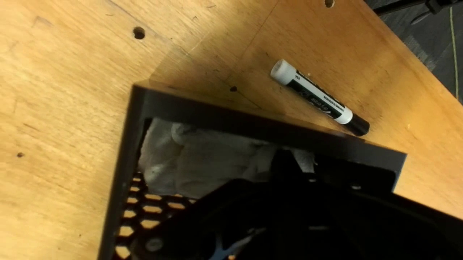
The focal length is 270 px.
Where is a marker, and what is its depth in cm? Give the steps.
Location: (320, 99)
Opposite edges: (315, 106), (326, 92)
Apparent size = sqrt((326 - 315)**2 + (106 - 92)**2) = 18 px
Real size ~ 1.6 cm
Distance from the camera = focal length * real size / apparent size = 270 * 1.6 / 18 = 24.0 cm
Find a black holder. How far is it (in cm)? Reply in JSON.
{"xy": [235, 123], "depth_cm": 10.7}
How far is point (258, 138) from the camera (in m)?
0.113
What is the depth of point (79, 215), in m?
0.229
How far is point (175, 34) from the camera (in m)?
0.219
